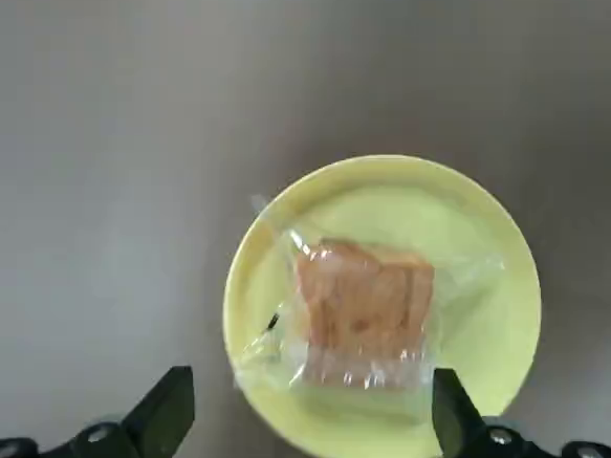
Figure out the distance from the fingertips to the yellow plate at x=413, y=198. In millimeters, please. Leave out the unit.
132
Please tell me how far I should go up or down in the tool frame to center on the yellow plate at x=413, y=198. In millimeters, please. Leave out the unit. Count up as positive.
65
